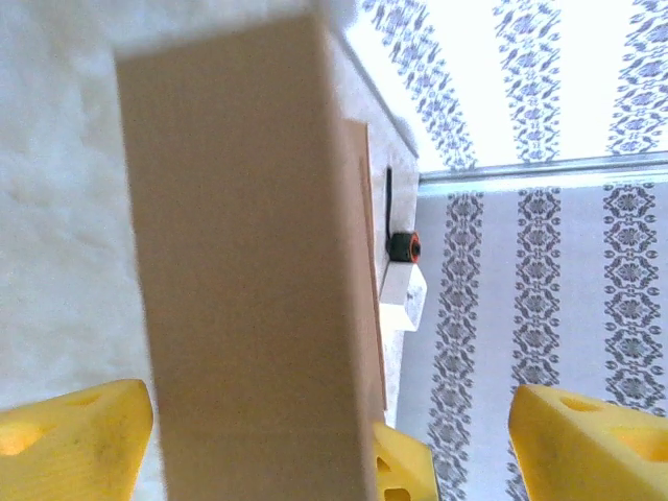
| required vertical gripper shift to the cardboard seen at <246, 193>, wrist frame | up 4 centimetres |
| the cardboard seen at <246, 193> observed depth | 9 centimetres |
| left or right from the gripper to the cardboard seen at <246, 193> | left |
